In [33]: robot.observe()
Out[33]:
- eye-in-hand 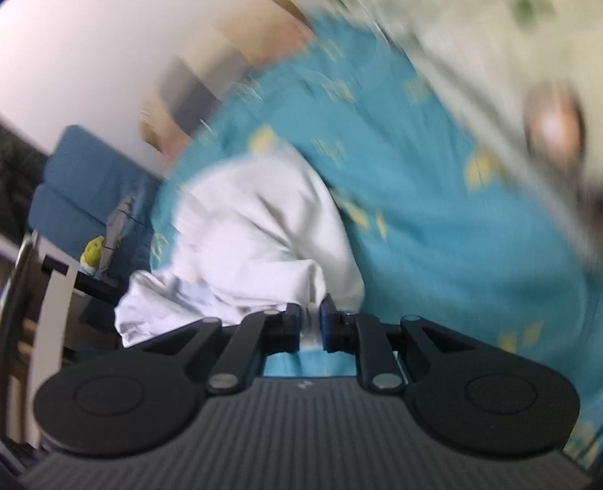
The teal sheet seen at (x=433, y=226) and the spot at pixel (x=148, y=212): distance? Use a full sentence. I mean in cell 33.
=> From the teal sheet seen at (x=433, y=226) to the spot at pixel (x=148, y=212) it is 105.3 cm.
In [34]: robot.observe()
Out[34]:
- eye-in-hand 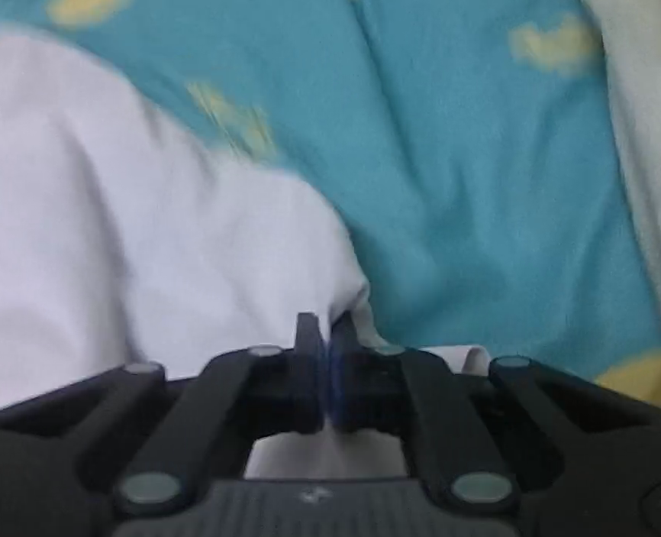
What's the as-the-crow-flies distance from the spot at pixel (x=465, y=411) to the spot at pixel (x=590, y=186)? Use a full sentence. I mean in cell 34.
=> A straight line from the spot at pixel (x=465, y=411) to the spot at pixel (x=590, y=186) would be 16.7 cm long.
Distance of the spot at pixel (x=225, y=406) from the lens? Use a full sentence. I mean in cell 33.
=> Looking through the camera, the spot at pixel (x=225, y=406) is about 4.8 cm away.
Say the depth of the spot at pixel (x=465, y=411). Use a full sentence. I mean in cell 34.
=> Relative to the camera, the spot at pixel (x=465, y=411) sits at a depth of 7.8 cm.
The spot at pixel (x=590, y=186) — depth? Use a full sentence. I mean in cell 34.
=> The spot at pixel (x=590, y=186) has a depth from the camera of 21.2 cm.
